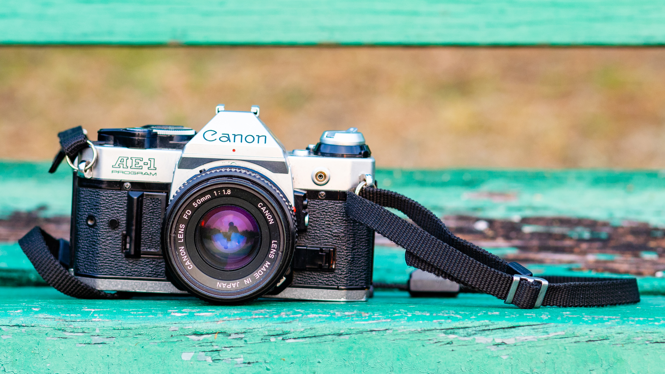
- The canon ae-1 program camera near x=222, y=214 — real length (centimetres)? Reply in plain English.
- The estimated length of the canon ae-1 program camera near x=222, y=214 is 14.3 cm.
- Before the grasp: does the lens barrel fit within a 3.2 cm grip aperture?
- no
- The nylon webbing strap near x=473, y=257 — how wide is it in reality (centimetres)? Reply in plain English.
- To fit around the nylon webbing strap near x=473, y=257, the fingers should spread 1.8 cm.
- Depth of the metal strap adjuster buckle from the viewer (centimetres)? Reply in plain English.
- The photo places the metal strap adjuster buckle at a depth of 43.9 cm.
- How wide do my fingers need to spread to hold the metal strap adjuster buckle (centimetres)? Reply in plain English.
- The metal strap adjuster buckle has a width of 1.6 cm.
